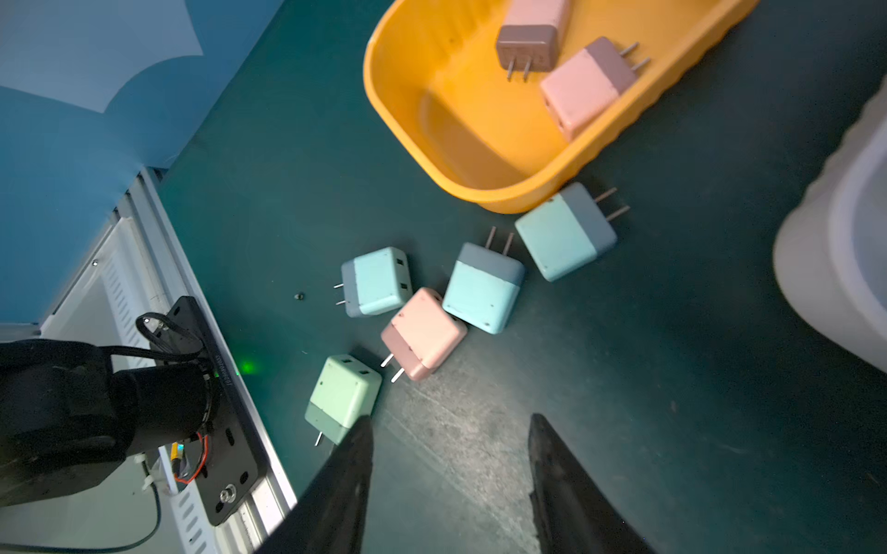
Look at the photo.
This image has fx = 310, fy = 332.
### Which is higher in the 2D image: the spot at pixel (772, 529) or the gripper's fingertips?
the gripper's fingertips

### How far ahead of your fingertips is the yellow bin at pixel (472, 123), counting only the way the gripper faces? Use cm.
20

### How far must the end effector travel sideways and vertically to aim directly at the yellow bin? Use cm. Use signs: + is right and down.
+2, -7

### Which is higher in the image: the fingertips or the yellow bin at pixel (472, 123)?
the yellow bin at pixel (472, 123)

